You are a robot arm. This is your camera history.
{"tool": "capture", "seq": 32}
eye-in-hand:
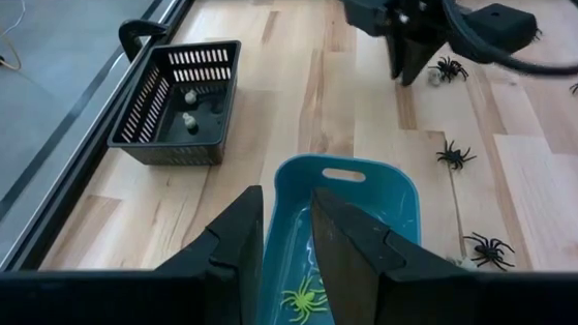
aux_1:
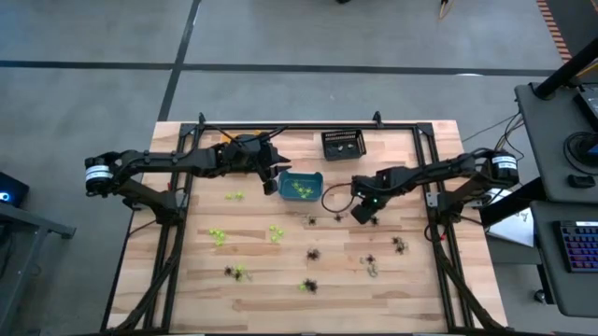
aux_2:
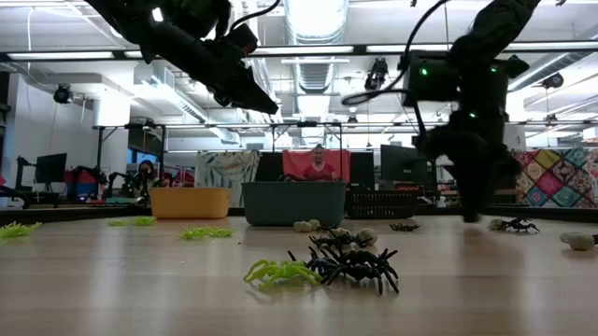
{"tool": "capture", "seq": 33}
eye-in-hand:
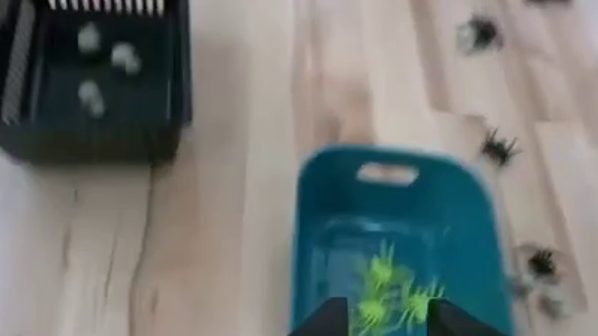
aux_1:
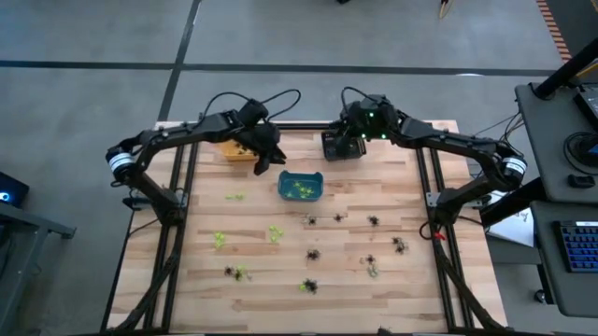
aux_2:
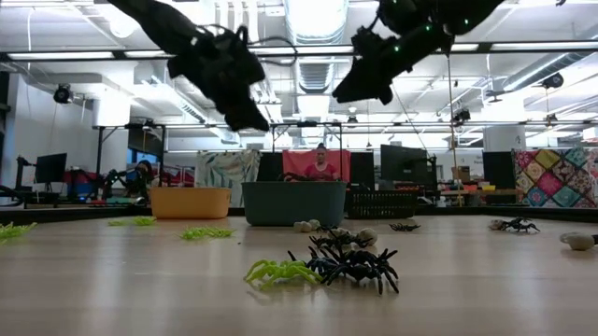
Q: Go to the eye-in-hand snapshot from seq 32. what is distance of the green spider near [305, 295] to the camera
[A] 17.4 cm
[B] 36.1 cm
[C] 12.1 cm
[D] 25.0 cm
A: D
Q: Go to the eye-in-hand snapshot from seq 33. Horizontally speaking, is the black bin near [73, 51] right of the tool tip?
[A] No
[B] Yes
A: A
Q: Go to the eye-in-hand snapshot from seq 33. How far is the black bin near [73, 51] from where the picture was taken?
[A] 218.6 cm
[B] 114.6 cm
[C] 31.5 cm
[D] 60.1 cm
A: C
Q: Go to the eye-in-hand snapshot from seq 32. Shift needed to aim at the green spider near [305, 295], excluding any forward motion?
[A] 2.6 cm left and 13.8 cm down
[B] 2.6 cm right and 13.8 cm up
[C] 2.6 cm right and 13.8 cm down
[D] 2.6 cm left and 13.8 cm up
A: C
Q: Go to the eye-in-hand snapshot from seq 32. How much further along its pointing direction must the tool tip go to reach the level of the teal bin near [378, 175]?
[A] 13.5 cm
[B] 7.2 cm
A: A
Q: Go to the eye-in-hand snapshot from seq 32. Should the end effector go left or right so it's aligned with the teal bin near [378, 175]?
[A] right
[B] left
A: A
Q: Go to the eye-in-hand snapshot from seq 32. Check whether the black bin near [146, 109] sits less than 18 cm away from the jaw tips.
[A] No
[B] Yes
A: A
